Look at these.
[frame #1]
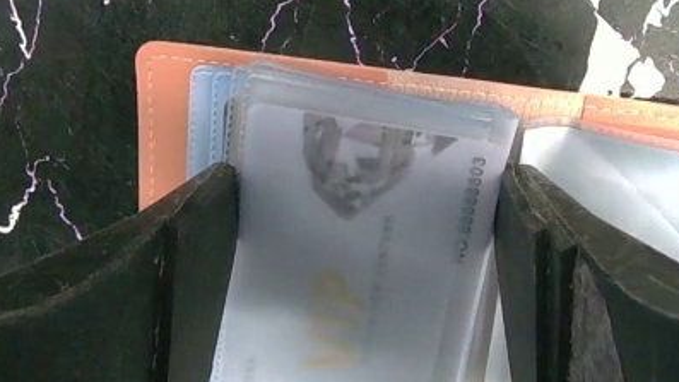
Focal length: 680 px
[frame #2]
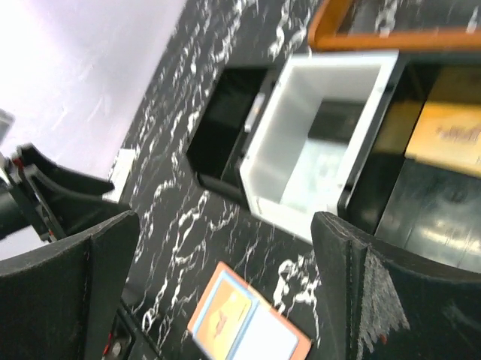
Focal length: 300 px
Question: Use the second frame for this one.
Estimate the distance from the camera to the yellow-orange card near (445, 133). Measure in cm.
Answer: 26.2 cm

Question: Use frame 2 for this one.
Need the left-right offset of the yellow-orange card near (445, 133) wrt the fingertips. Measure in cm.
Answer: 19.3 cm to the right

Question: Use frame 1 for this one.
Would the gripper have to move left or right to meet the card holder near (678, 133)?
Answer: Right

